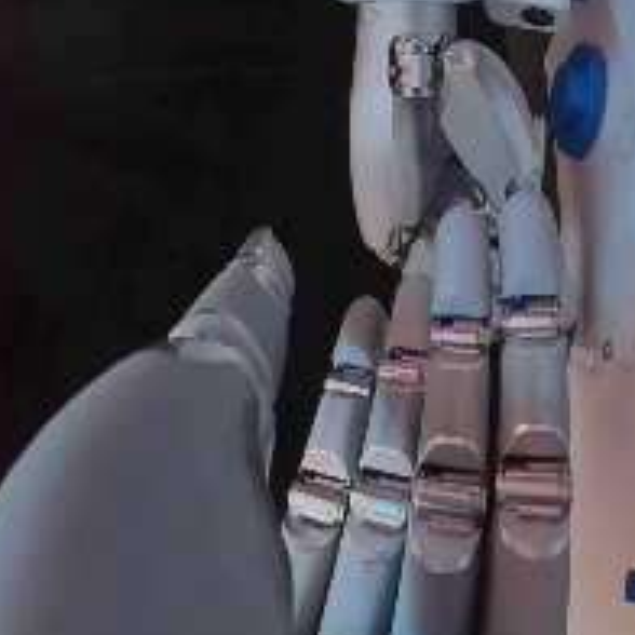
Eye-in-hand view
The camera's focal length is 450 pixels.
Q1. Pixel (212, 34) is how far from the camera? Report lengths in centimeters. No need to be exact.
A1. 80 cm.

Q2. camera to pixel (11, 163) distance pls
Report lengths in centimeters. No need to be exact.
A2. 76 cm.

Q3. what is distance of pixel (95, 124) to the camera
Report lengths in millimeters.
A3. 762 mm.

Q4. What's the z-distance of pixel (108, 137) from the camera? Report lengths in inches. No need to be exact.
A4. 30 in.

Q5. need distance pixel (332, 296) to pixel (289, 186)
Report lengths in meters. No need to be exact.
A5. 0.16 m.

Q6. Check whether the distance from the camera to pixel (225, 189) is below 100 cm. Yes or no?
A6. Yes.

